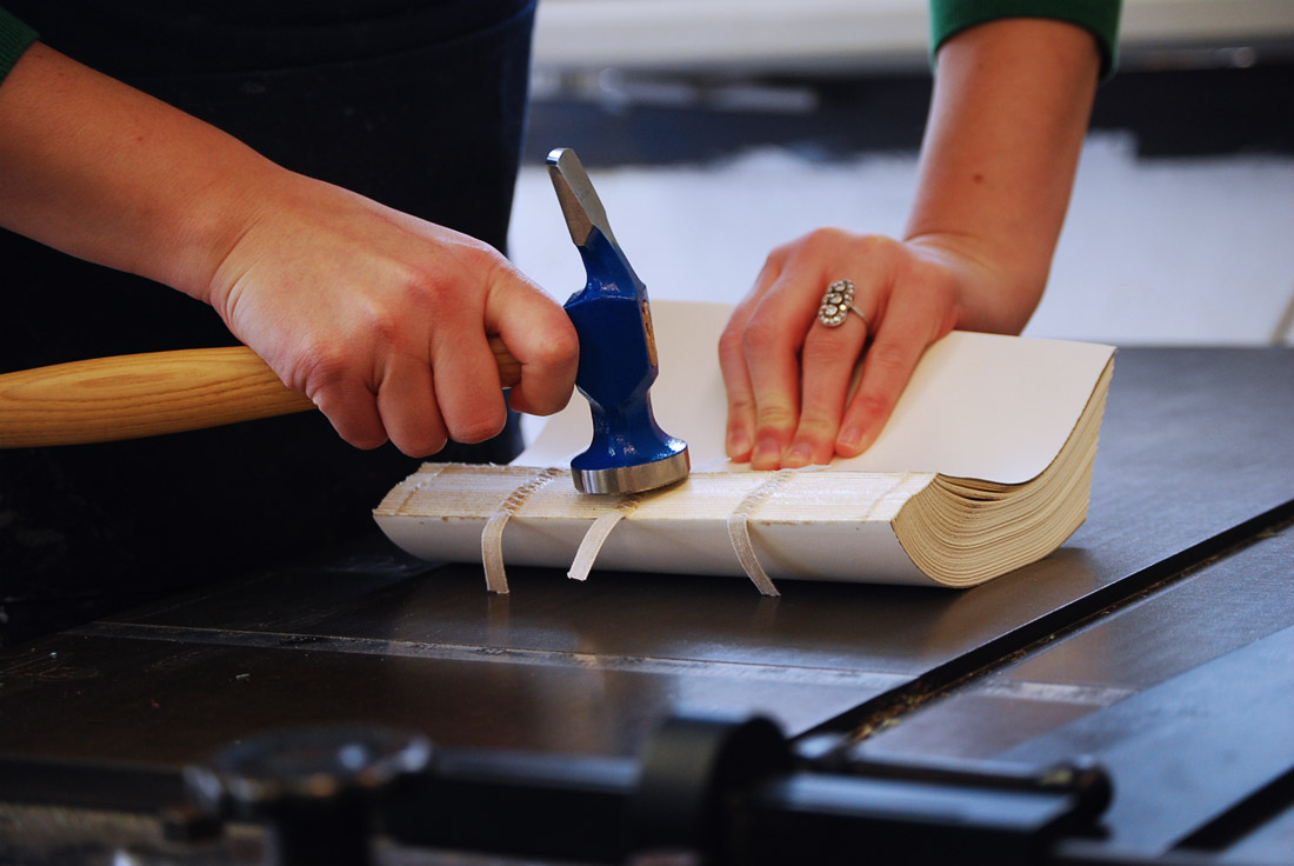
Prompt: Need to know how long the stack of book pages is before moving on. Measure in cm.
Response: 21.7

Prompt: Can you measure the blue hammer seen at (x=613, y=352) to the stack of book pages seen at (x=809, y=525) (cm)?
Response: 8.1

Prompt: For this image, determine the depth of the blue hammer. Measure in cm.
Response: 56.7

